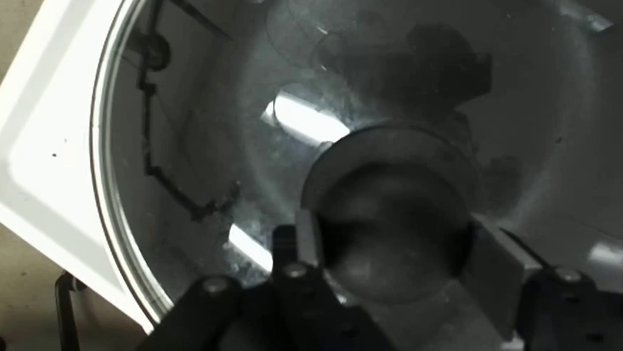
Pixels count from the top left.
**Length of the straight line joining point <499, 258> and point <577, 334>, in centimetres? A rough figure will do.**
Approx. 5 centimetres.

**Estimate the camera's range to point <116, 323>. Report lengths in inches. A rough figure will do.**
Approx. 54 inches.

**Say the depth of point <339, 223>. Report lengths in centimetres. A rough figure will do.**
Approx. 16 centimetres.

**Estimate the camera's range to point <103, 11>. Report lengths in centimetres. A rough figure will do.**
Approx. 32 centimetres.

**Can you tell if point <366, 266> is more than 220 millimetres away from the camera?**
No.

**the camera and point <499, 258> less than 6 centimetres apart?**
No.

